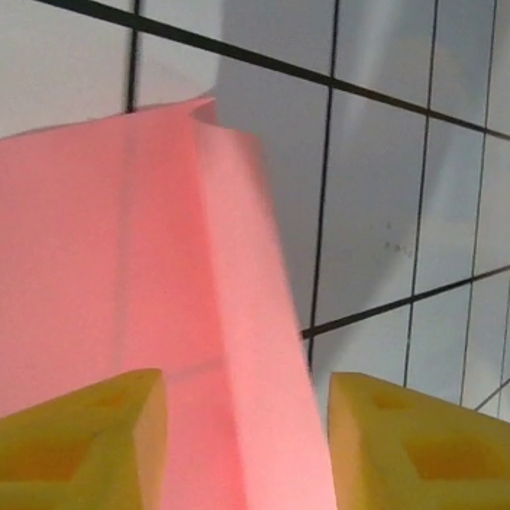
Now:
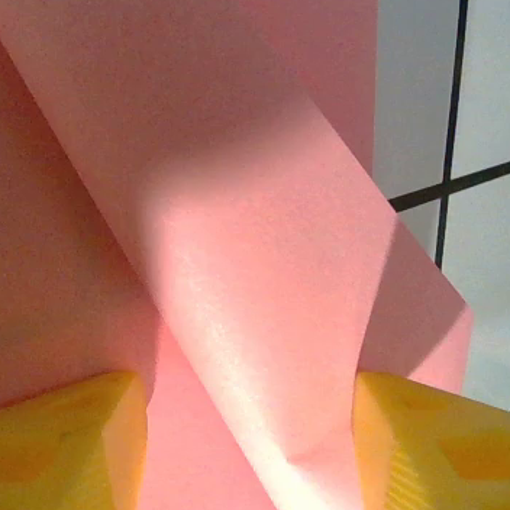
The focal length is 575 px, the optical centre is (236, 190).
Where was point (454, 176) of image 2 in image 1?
[317, 324]
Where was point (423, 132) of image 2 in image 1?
[297, 299]
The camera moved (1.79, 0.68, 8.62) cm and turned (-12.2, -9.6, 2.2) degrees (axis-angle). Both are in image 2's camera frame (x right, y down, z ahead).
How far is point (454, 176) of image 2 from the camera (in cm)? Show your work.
Match in image 1: (317, 324)
Lens distortion: small
With the camera's turn undone = (317, 324) rotated by (12.2, 9.6, -2.2) degrees = (418, 197)
Disparity in x = 418 - 454 = -36 px
Pixels from centre = 418 - 236 = 182 px
Depth = (focal length × move right - pixels from centre × move ahead) / disparity = (575 × 1.79 - 182 × 8.62) / (-36) = (1029.25 - 1568.84) / (-36) = -539.59 / (-36) = 15.0 cm
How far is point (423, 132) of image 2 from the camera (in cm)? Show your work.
Match in image 1: (297, 299)
Lens distortion: small
With the camera's turn undone = (297, 299) rotated by (12.2, 9.6, -2.2) degrees = (397, 172)
Disparity in y = 172 - 132 = 40 px
Pixels from centre = 172 - 190 = -18 px
Depth = (focal length × move down - pixels from centre × move ahead) / disparity = (575 × 0.68 - (-18) × 8.62) / 40 = (391 - (-155.16)) / 40 = 546.16 / 40 = 13.7 cm
